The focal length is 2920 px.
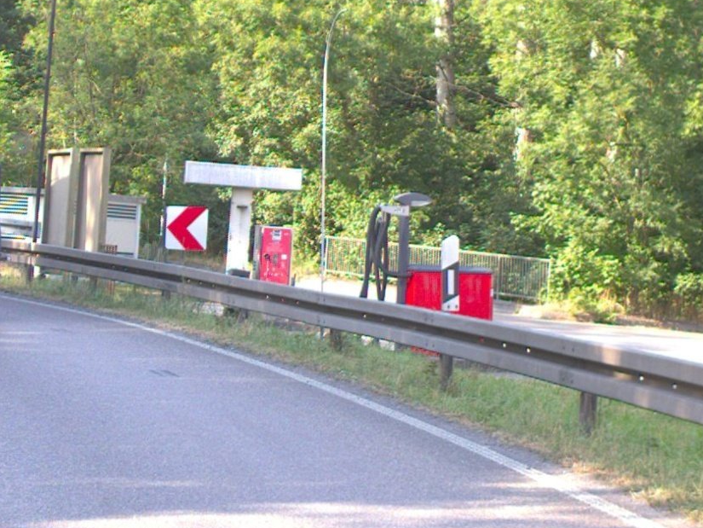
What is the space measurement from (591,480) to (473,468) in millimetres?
831

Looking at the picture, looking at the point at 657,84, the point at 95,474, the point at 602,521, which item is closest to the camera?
the point at 602,521

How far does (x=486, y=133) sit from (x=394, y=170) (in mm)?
3340

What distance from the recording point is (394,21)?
69.5 metres

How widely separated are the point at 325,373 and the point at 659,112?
129 ft

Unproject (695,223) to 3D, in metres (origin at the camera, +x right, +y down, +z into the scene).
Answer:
(7.17, -0.83, 61.15)

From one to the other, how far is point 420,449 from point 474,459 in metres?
0.59

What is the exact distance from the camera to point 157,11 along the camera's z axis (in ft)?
199

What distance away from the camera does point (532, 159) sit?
236 feet

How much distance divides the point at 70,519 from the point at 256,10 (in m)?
56.3

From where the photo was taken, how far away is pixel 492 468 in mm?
16144

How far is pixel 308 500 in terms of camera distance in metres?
14.3

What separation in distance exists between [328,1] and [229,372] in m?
46.2

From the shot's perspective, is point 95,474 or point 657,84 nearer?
point 95,474

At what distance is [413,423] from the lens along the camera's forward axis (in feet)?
62.3

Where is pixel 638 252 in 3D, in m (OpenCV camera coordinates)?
(6.11, -0.26, 62.49)

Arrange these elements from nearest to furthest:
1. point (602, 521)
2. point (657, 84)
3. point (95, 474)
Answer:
1. point (602, 521)
2. point (95, 474)
3. point (657, 84)

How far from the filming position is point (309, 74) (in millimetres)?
68887

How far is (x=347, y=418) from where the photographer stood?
1937 cm

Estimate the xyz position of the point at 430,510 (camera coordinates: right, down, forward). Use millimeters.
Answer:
(379, 1165, 13967)

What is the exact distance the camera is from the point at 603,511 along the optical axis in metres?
14.1

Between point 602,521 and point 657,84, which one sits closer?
point 602,521
